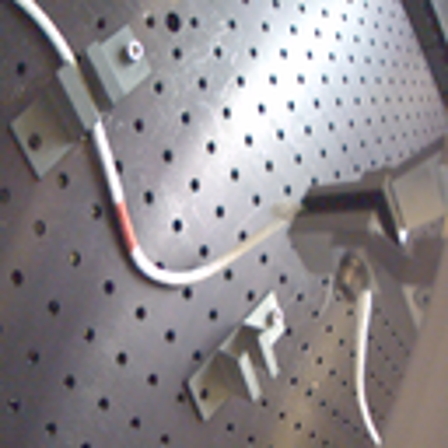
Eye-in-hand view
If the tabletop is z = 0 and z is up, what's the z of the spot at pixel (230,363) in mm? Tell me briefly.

It's 17 millimetres up.

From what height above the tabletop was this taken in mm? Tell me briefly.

The camera is at 213 millimetres.

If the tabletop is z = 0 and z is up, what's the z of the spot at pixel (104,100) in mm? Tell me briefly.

It's 17 millimetres up.

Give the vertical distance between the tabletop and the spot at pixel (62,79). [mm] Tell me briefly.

Its height is 23 millimetres.

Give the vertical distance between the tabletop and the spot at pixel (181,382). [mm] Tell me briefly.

Its height is 0 millimetres.

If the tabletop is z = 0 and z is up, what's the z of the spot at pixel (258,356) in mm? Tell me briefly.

It's 21 millimetres up.

